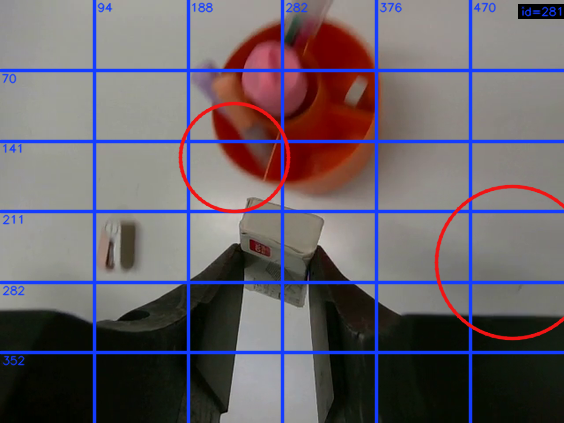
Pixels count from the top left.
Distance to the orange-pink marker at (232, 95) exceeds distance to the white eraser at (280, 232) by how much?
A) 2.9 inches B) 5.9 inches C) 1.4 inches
B
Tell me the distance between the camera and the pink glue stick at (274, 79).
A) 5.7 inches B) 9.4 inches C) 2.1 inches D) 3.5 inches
B
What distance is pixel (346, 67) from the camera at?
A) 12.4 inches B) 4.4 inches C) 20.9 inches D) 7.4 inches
A
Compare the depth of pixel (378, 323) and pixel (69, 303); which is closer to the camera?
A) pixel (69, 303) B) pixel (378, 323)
B
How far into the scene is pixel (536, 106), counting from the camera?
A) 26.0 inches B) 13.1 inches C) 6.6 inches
B
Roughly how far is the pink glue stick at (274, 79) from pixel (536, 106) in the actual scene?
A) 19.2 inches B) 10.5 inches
B
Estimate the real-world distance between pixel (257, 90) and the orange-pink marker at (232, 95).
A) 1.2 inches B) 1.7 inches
B
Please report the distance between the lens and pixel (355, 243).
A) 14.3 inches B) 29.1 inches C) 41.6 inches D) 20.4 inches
A
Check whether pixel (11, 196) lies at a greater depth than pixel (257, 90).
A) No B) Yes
B
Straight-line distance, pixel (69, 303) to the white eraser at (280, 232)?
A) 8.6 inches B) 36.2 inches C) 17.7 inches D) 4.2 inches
C
